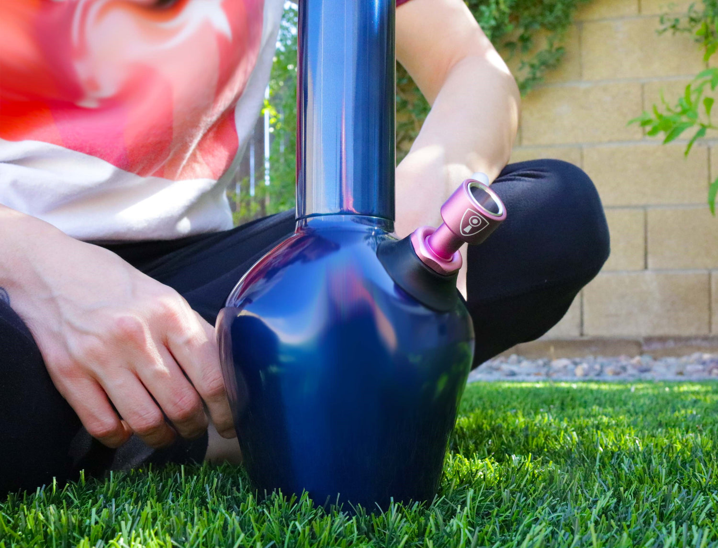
Measure longest side of the concrete block at <647, 304>. Roughly is fine. -> 39 cm
